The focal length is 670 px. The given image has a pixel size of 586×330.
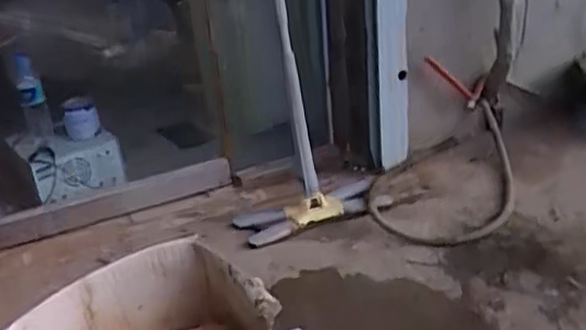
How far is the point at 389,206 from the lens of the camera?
57.44 inches

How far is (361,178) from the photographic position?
1.537 metres

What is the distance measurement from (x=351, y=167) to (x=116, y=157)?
547 mm

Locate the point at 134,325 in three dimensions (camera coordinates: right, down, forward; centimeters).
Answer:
(-25.6, 25.8, 106.5)

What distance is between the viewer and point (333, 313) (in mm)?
1180

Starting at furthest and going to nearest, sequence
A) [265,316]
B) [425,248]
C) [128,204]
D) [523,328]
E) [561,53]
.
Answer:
[561,53] → [128,204] → [425,248] → [523,328] → [265,316]

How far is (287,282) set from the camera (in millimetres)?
1269

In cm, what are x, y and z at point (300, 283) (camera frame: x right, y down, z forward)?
(1.4, 22.4, 126.5)

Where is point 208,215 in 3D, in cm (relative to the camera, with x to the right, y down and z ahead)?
(-19.1, 11.3, 150.3)

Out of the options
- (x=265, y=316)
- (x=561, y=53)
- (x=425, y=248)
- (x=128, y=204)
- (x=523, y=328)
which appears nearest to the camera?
(x=265, y=316)

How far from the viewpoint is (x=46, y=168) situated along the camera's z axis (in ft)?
5.063

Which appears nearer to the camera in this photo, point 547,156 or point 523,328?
point 523,328

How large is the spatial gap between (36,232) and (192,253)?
0.595 metres

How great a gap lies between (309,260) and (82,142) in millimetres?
643

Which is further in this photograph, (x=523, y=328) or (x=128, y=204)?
(x=128, y=204)

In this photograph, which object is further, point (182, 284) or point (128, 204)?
point (128, 204)

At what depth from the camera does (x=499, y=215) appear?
4.526 feet

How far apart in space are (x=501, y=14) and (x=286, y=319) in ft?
2.945

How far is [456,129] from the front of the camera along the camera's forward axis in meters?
1.643

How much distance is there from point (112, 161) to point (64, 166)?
122mm

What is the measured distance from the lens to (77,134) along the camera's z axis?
158.0 centimetres

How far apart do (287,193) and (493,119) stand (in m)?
0.533

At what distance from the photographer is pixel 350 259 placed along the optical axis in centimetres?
130.0
